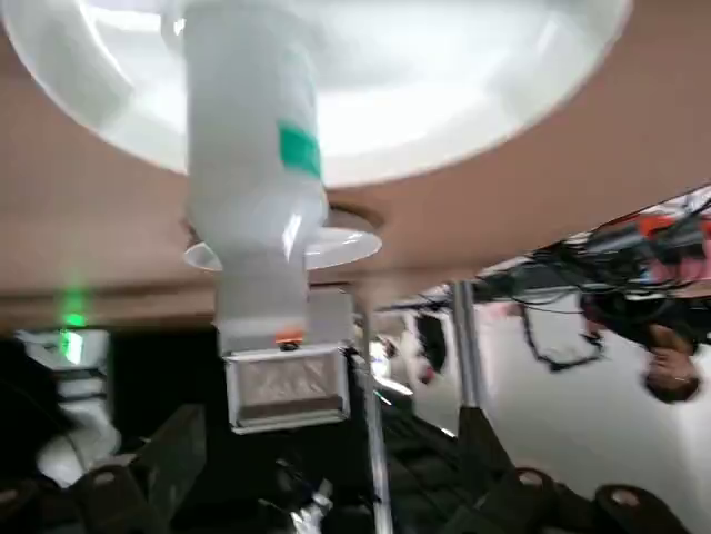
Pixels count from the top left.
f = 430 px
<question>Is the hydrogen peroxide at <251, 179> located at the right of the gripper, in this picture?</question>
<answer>No.</answer>
